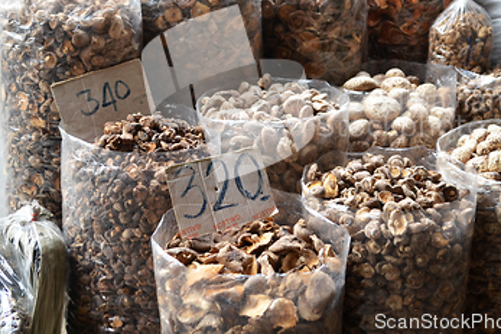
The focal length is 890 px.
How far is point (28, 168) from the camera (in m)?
1.751
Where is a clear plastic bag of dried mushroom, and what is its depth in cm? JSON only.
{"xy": [49, 60], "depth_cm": 164.8}
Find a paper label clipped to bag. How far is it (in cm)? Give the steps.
Location: (220, 193)
Opposite edges: (172, 203), (267, 181)
Apparent span = sqrt((267 - 172)^2 + (203 - 181)^2) = 98 px
Real span: about 16.8 cm
Distance = focal length * real span / apparent span = 890 * 16.8 / 98 = 152.6 cm
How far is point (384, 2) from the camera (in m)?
2.106
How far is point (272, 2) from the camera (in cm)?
195.2
